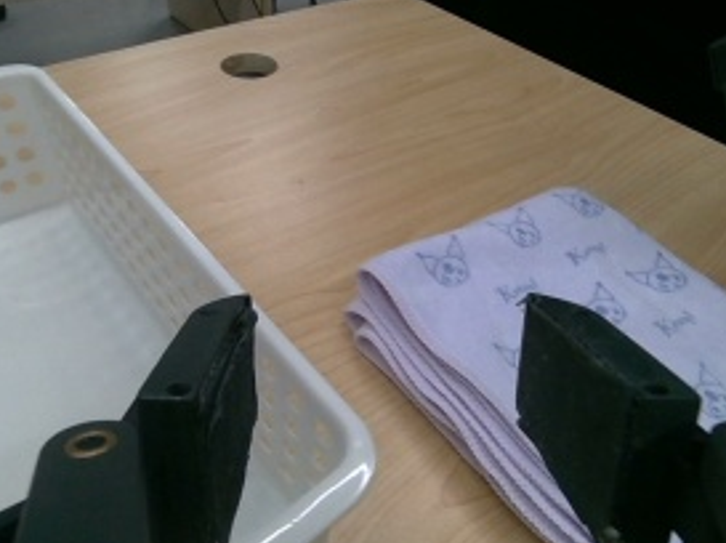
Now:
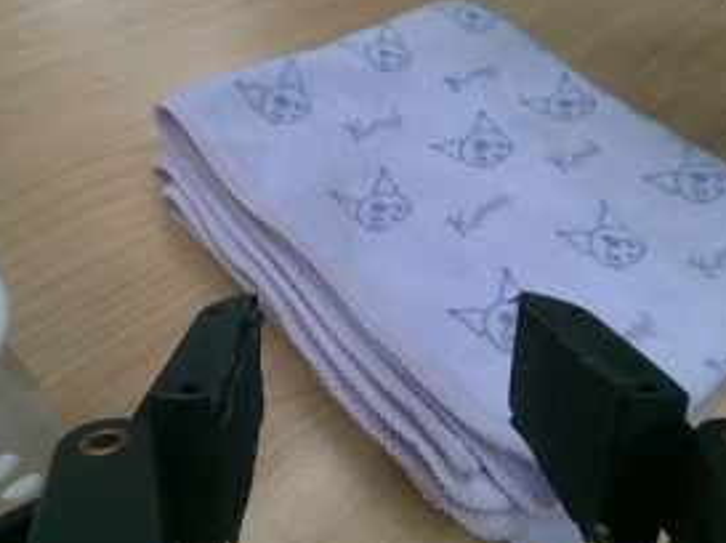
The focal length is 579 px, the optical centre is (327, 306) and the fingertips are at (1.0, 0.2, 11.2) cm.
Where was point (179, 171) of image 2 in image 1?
[375, 319]
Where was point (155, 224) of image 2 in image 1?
[346, 355]
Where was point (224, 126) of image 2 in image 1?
[411, 287]
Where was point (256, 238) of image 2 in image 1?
[441, 376]
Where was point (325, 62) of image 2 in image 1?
[478, 238]
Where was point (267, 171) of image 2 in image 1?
[445, 324]
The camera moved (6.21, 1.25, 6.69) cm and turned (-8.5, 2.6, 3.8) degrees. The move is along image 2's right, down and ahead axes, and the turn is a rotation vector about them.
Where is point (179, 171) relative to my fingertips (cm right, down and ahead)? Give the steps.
Match in image 1: (375, 319)
Lens distortion: small
Corrected for the turn = (375, 319) rotated by (8.5, -2.6, -3.8) degrees = (347, 230)
Disparity in x = 347 − 179 = 168 px
Pixels from centre = 347 − 327 = 20 px
Depth = (focal length × move right − pixels from centre × move ahead) ÷ disparity = (579 × 6.21 − 20 × 6.69) ÷ 168 = (3595.59 − 133.8) ÷ 168 = 3461.79 ÷ 168 = 20.6 cm
Right of the camera = (x − centre x) × depth ÷ focal length = (179 − 327) × 20.6 ÷ 579 = -5.3 cm
Down from the camera = (y − centre y) × depth ÷ focal length = (171 − 306) × 20.6 ÷ 579 = -4.8 cm
Offset = (right, down, depth) − fingertips = (-5.3, -4.8, 20.6) − (1.0, 0.2, 11.2) = (-6.3, -5.0, 9.4) cm
If I closed now, would that point be between the fingertips? no
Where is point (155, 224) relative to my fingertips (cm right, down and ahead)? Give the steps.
Match in image 1: (346, 355)
Lens distortion: small
Corrected for the turn = (346, 355) rotated by (8.5, -2.6, -3.8) degrees = (320, 268)
Disparity in x = 320 − 155 = 165 px
Pixels from centre = 320 − 327 = -7 px
Depth = (focal length × move right − pixels from centre × move ahead) ÷ disparity = (579 × 6.21 − (-7) × 6.69) ÷ 165 = (3595.59 − (-46.83)) ÷ 165 = 3642.42 ÷ 165 = 22.1 cm
Right of the camera = (x − centre x) × depth ÷ focal length = (155 − 327) × 22.1 ÷ 579 = -6.6 cm
Down from the camera = (y − centre y) × depth ÷ focal length = (224 − 306) × 22.1 ÷ 579 = -3.1 cm
Offset = (right, down, depth) − fingertips = (-6.6, -3.1, 22.1) − (1.0, 0.2, 11.2) = (-7.6, -3.3, 10.9) cm
If I closed now, would that point be between the fingertips? no
